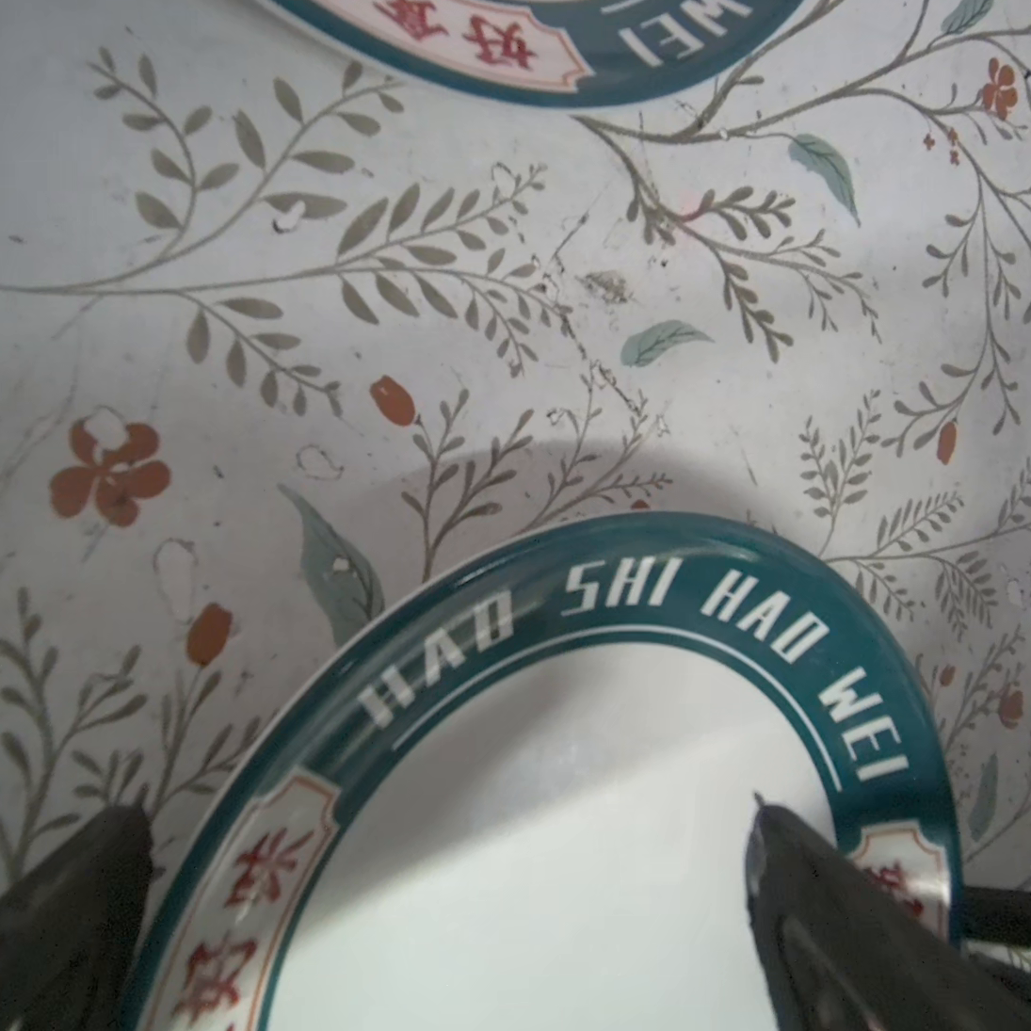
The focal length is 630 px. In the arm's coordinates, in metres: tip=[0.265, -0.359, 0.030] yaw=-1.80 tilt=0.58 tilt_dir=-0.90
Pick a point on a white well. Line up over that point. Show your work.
White well: at (447, 815)
Spot straight below the gripper: (417, 779)
Error right in the picture ≈ 0.006 m
Error up in the picture ≈ -0.008 m
Picture right, in the arm's axes = (cos(yaw), sin(yaw)) = (cos(-1.80), sin(-1.80)) = (-0.227, -0.974)
Picture up, in the arm's axes = (-sin(yaw), cos(yaw)) = (0.974, -0.227)
Move = error right · picture right + error up · picture up = 0.006 · (-0.227, -0.974) + (-0.008) · (0.974, -0.227) = (-0.009, -0.004) m
New position = tip + move = (0.265, -0.359) + (-0.009, -0.004) = (0.256, -0.363) m
Length of the move = √((-0.009)² + (-0.004)²) = 0.010 m
Lined up before the move (within 0.02 m)? 0.010 < 0.02, so yes
